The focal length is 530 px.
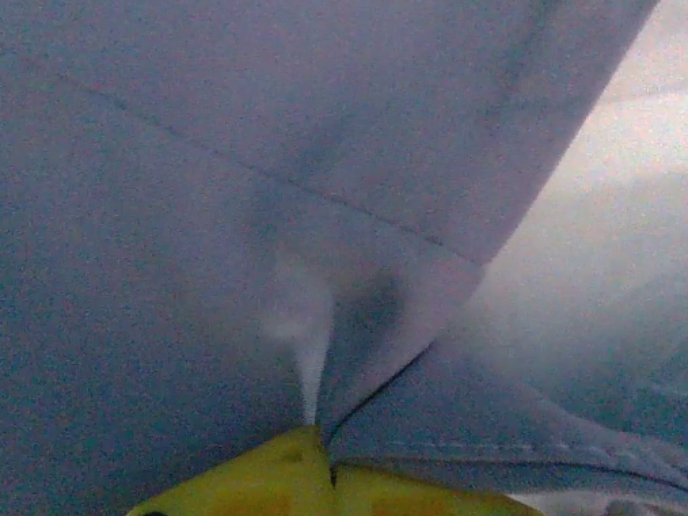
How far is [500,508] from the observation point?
6.5 centimetres

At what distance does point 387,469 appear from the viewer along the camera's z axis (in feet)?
0.242

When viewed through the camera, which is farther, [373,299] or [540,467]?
[373,299]

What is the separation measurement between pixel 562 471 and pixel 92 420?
7.6 centimetres

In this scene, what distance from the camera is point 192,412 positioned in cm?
9.5

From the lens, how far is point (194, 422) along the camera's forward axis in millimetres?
96

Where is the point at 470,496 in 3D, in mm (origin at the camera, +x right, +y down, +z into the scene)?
(16, 31, 68)

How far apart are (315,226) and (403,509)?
0.168 ft

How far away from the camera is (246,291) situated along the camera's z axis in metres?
0.096

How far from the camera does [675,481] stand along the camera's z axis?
0.066 metres

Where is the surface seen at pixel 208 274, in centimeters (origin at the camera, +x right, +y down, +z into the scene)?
(-2.4, 0.3, 9.4)

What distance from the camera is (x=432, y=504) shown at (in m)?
0.068

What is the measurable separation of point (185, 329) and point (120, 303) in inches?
0.48

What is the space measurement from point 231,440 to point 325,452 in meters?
0.026

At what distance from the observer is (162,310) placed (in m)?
0.093

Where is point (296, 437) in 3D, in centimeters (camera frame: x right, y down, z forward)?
(-0.8, 2.9, 8.5)

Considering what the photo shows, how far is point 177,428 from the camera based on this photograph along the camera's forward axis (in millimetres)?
95

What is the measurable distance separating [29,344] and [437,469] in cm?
7.0

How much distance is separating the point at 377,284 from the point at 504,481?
43 mm
